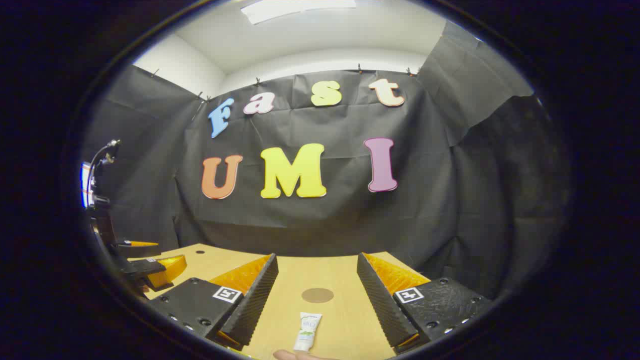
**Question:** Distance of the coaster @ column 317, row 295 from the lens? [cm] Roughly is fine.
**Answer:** ~36 cm

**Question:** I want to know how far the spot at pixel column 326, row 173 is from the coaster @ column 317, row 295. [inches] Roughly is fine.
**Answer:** ~24 in

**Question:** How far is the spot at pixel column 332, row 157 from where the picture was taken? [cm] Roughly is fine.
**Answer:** ~83 cm

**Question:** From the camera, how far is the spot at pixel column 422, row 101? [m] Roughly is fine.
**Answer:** ~0.78 m

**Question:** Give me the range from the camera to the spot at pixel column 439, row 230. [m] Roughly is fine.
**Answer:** ~0.61 m

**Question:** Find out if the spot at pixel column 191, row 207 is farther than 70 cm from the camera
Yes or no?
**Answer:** yes

